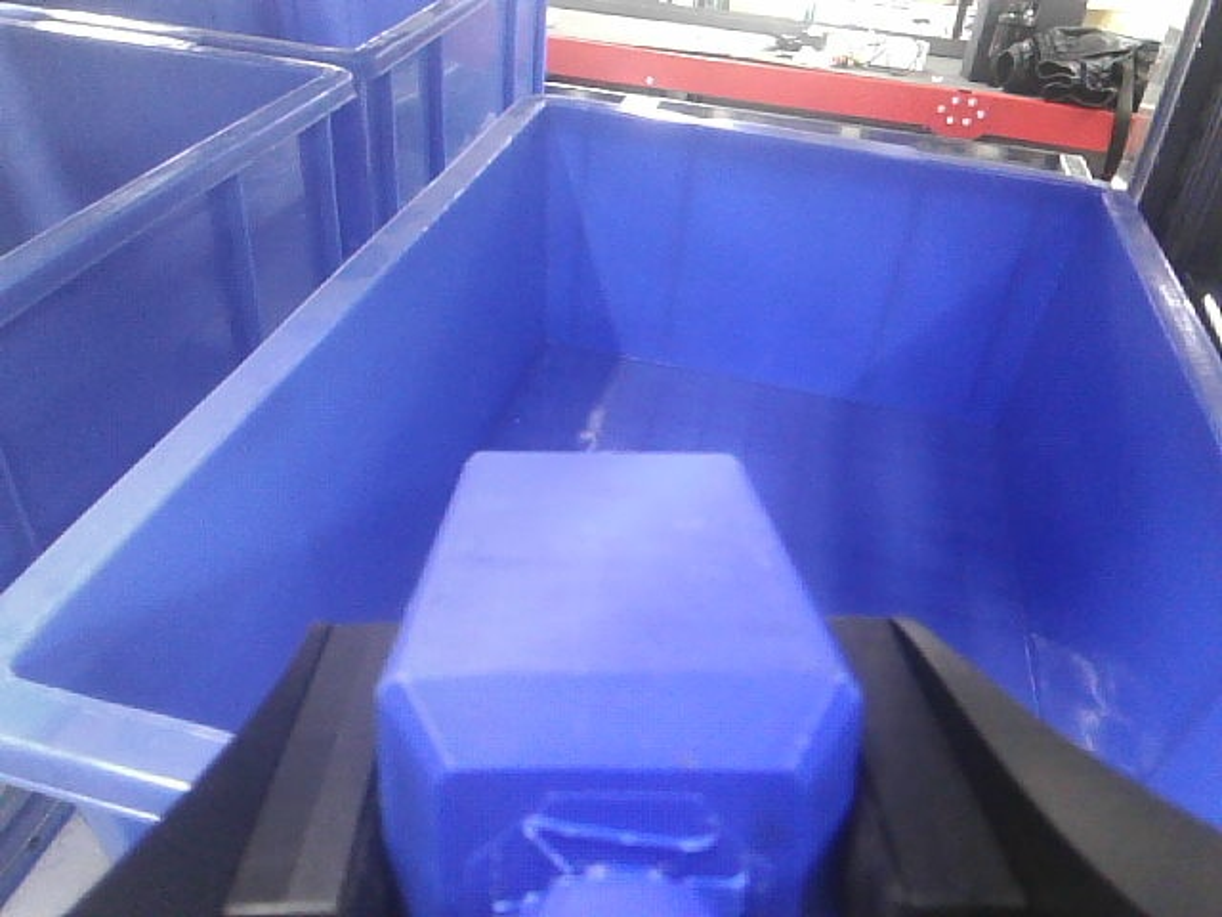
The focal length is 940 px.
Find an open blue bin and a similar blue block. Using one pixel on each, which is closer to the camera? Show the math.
Open blue bin: pixel (823, 251), depth ≈ 56.9 cm
Similar blue block: pixel (611, 595), depth ≈ 8.8 cm
Depths: 8.8 < 56.9
Answer: similar blue block
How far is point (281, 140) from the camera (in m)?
0.526
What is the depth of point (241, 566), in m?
0.313
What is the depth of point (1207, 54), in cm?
70.8
